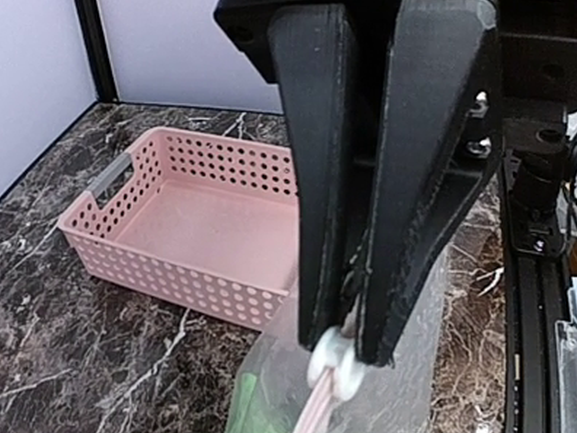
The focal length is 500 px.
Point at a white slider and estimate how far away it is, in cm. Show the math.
Location: (334, 353)
Edges: (314, 352), (363, 375)
Apparent size = sqrt((363 - 314)**2 + (375 - 352)**2) = 54 px
Physical size ~ 1.2 cm
Distance = focal length * physical size / apparent size = 500 * 1.2 / 54 = 11.1 cm
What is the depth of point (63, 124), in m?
0.847
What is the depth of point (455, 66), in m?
0.089
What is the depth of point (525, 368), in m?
0.438
